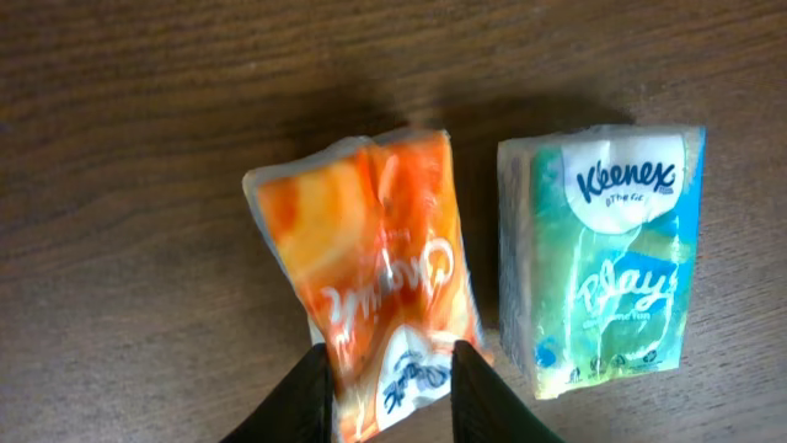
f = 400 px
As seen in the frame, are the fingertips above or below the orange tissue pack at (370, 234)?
The fingertips appear below the orange tissue pack at (370, 234) in the frame.
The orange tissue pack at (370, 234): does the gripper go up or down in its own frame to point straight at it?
It's up.
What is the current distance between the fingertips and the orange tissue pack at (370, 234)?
The gap is 31 millimetres.
